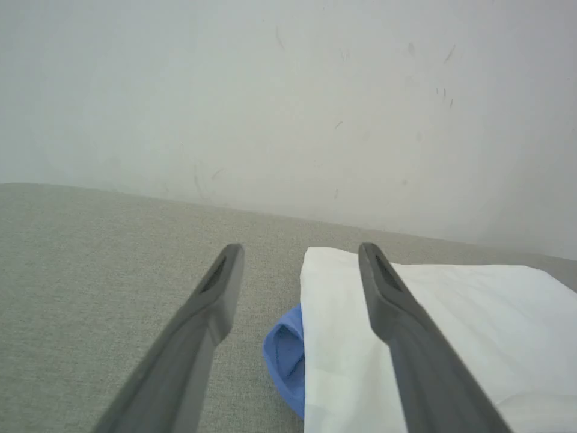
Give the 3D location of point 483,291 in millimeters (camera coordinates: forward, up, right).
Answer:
(310, -84, 215)

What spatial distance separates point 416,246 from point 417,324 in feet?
1.218

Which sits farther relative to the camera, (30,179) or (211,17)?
(30,179)

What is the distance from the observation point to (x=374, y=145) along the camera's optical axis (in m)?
0.516

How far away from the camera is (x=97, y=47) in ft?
1.474

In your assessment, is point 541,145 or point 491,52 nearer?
point 491,52

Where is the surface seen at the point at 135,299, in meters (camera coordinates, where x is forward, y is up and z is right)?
(0.254, -0.069, -0.126)

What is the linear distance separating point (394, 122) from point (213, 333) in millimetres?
499

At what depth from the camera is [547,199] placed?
56.3 centimetres

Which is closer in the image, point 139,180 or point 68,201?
point 68,201

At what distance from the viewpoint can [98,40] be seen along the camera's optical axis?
444 mm

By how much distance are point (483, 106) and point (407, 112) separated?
13.1 centimetres

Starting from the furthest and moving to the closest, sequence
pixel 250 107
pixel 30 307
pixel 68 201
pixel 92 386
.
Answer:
pixel 250 107 → pixel 68 201 → pixel 30 307 → pixel 92 386

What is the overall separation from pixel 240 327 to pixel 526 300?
307mm

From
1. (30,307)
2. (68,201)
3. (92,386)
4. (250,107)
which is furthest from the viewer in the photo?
(250,107)

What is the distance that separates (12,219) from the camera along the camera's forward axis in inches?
13.06

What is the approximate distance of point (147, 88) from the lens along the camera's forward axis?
48.0 centimetres

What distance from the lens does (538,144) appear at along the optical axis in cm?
49.8

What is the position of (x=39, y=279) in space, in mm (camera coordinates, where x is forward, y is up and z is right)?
(260, -53, -210)

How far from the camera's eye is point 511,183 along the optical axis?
0.546 m

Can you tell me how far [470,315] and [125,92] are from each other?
22.51 inches

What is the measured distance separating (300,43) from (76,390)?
0.464 metres

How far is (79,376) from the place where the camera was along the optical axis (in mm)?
197
